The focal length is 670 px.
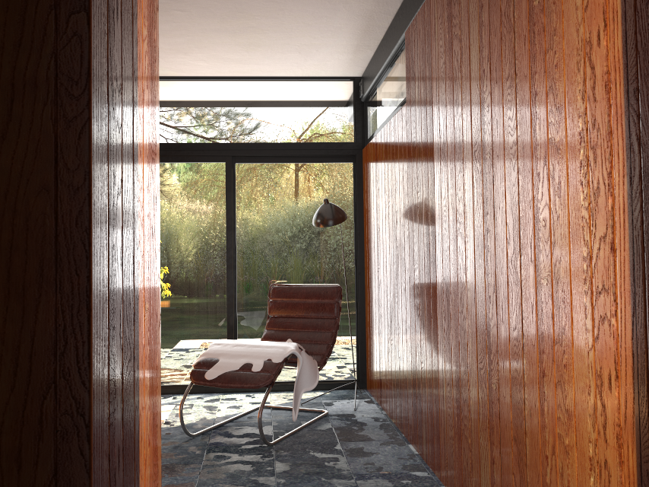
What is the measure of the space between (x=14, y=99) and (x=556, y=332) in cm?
155

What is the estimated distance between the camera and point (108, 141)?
1.19 meters

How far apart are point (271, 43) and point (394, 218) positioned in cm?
153

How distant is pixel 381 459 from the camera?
362cm

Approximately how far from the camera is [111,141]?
121 cm

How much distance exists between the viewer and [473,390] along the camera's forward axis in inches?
108

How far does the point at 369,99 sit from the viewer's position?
17.7 ft

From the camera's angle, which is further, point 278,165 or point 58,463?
point 278,165

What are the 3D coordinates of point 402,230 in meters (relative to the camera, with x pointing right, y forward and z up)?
(0.47, 4.06, 0.08)

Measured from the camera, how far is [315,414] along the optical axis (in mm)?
4678

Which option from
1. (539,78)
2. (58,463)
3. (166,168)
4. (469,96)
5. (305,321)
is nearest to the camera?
(58,463)

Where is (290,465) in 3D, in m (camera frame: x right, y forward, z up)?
(-0.18, 3.54, -1.16)

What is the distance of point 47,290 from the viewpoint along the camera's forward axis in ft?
3.46

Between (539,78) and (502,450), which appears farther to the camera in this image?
(502,450)

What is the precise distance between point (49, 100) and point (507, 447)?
1.94 metres

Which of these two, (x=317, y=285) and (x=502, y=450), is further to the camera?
(x=317, y=285)

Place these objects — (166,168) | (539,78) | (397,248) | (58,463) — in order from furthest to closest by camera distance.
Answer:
(166,168) → (397,248) → (539,78) → (58,463)

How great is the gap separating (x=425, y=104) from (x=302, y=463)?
1971 millimetres

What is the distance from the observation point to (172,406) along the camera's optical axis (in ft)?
16.2

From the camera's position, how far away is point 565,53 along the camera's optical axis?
1877 millimetres

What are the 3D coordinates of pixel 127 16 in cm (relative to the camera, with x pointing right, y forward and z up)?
(-41, 137, 47)

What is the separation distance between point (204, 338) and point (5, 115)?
4524 millimetres

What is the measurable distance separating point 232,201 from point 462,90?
3.00 m
